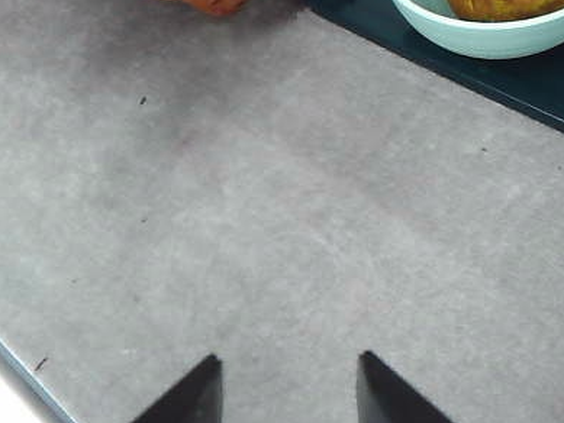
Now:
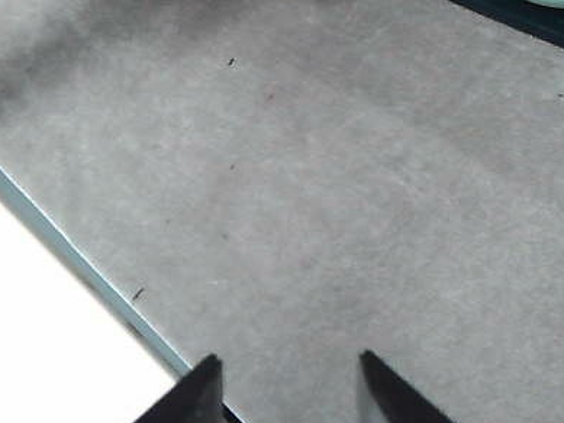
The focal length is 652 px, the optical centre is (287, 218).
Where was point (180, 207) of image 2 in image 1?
[88, 265]
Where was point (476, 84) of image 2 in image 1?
[399, 135]
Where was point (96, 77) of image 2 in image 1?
out of view
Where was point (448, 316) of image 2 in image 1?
hidden
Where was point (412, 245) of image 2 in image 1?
[334, 312]
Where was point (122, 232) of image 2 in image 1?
[24, 292]
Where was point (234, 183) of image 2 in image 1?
[146, 238]
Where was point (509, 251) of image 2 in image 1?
[433, 320]
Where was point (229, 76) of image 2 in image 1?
[141, 116]
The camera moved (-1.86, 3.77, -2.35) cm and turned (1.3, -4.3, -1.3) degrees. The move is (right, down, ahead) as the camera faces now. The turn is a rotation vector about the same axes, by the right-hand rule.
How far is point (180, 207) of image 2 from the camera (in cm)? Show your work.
In image 1: (88, 265)
Lens distortion: small
Corrected for the turn = (88, 265) rotated by (-1.3, 4.3, 1.3) degrees = (139, 275)
Disparity in y = 275 - 207 = 68 px
Pixels from centre = 275 - 218 = 57 px
Depth = (focal length * move down - pixels from centre * move ahead) / disparity = (652 * 3.77 - 57 * (-2.35)) / 68 = (2458.04 - (-133.95)) / 68 = 2591.99 / 68 = 38.1 cm
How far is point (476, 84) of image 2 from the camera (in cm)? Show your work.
In image 1: (399, 135)
Lens distortion: small
Corrected for the turn = (399, 135) rotated by (-1.3, 4.3, 1.3) degrees = (451, 152)
Disparity in y = 152 - 84 = 68 px
Pixels from centre = 152 - 218 = -66 px
Depth = (focal length * move down - pixels from centre * move ahead) / disparity = (652 * 3.77 - (-66) * (-2.35)) / 68 = (2458.04 - 155.1) / 68 = 2302.94 / 68 = 33.9 cm
